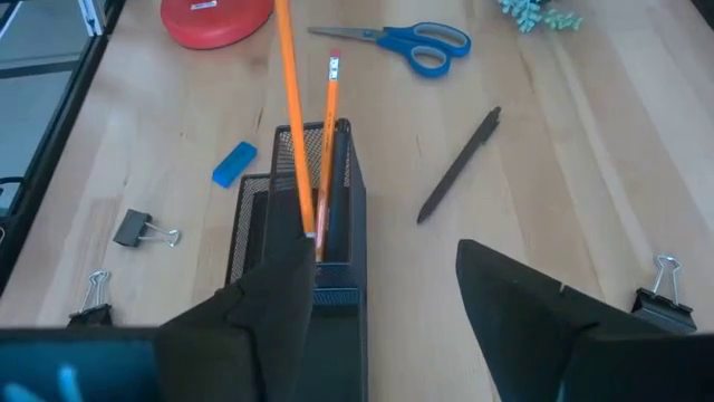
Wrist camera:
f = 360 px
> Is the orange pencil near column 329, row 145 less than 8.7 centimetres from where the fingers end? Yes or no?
no
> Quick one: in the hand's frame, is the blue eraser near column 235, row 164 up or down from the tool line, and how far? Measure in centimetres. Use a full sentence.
The gripper's vertical error to the blue eraser near column 235, row 164, expressed in its own frame, is 3.9 centimetres down.
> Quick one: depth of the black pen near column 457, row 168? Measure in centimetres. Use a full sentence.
From where the picture was taken, the black pen near column 457, row 168 is about 33.5 centimetres away.
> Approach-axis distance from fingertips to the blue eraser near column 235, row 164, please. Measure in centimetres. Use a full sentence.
Along the tool axis, the blue eraser near column 235, row 164 sits beyond the tool tip by 25.4 centimetres.
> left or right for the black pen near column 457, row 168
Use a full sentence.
In the photo, the black pen near column 457, row 168 is found to the right of the gripper.
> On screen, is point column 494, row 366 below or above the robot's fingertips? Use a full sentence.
Point column 494, row 366 appears below the robot's fingertips in the image.
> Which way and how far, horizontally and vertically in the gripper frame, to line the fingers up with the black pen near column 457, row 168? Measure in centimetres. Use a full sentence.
The sideways and vertical offset from the gripper's axis to the black pen near column 457, row 168 is 8.3 centimetres right and 3.5 centimetres down.
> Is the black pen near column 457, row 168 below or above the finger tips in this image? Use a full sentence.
In the image, the black pen near column 457, row 168 is above the finger tips.
